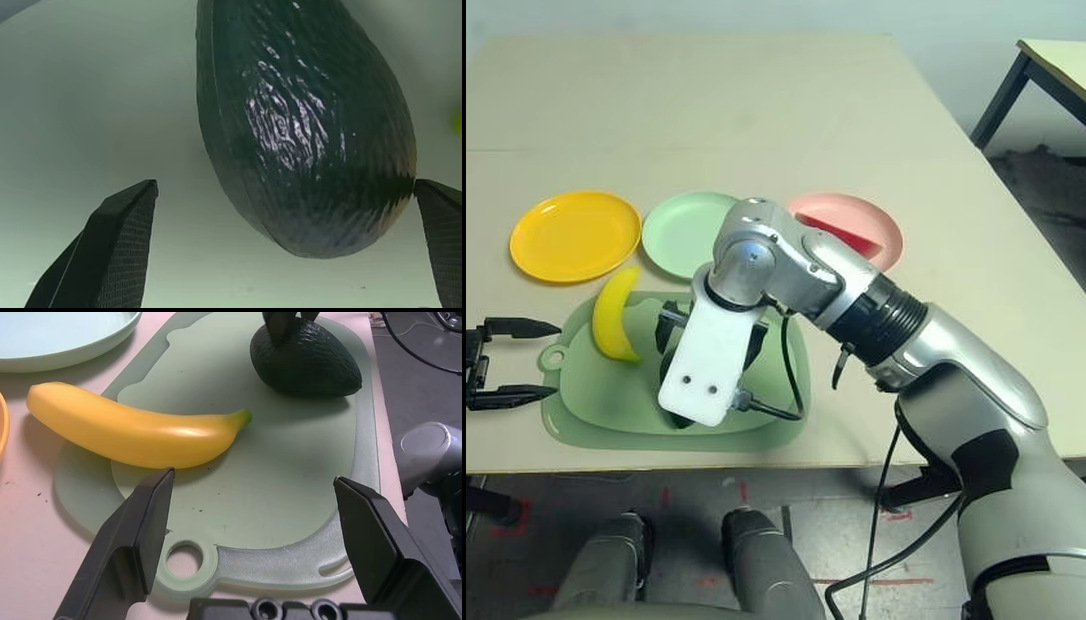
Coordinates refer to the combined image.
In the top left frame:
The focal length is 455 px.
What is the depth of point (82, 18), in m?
0.134
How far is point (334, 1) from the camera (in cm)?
11.7
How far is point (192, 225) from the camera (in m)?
0.168
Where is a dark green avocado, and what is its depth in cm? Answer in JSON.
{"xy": [301, 100], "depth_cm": 10.7}
